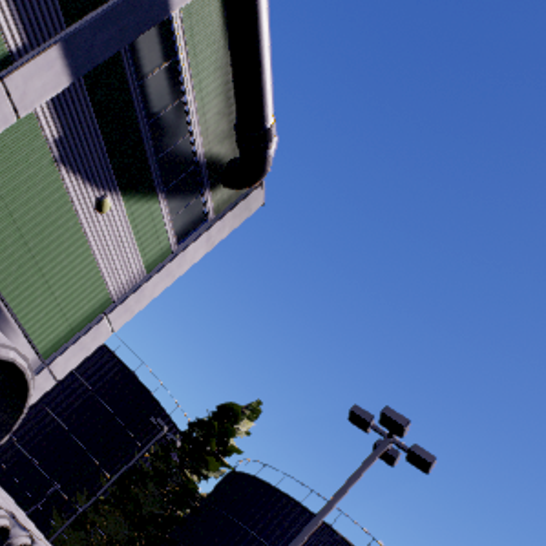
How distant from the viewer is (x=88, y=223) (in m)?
16.1

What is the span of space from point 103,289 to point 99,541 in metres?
20.9

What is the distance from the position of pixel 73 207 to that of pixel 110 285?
3.30 meters

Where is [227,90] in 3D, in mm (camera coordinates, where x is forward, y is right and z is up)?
(18425, -1553, 5255)

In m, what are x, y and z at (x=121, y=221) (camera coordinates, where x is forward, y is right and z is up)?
(17.11, -4.55, 1.45)

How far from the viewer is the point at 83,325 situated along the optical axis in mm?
17657

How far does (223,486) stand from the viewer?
3672cm

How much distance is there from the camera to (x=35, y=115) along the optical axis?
527 inches

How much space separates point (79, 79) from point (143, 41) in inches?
84.7

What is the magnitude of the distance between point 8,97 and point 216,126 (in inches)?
291

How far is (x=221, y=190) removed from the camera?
20.4 meters

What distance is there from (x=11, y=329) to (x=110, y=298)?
3.59m

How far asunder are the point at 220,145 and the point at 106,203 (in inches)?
188

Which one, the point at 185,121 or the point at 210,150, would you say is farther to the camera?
the point at 210,150

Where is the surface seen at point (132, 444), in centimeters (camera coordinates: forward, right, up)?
(3910, -1001, -1220)

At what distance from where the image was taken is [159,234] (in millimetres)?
18779

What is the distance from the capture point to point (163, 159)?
1765 cm

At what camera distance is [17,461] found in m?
35.3

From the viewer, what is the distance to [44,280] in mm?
15602
